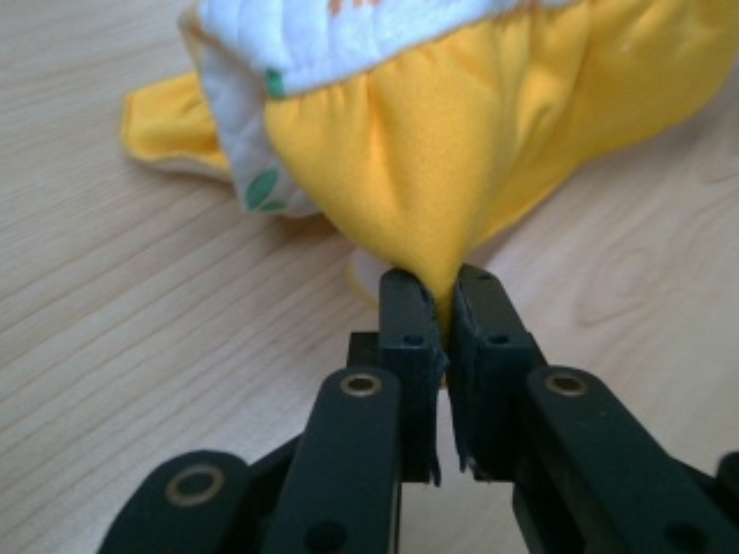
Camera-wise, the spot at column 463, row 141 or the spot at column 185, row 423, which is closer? The spot at column 463, row 141.
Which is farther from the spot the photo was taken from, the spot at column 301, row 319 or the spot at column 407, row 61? The spot at column 301, row 319.
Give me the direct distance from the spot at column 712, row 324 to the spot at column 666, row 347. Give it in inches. 0.9 inches.
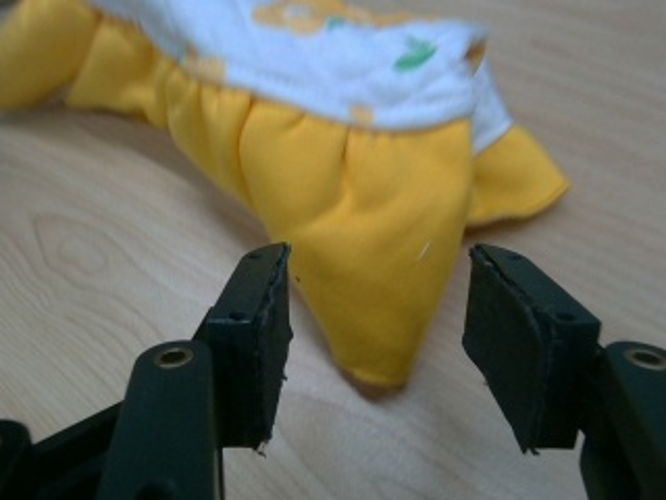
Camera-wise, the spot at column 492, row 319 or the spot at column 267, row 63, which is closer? The spot at column 492, row 319.
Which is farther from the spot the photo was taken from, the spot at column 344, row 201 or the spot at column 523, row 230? The spot at column 523, row 230.
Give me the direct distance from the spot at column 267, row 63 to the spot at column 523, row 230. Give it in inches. 4.2 inches.
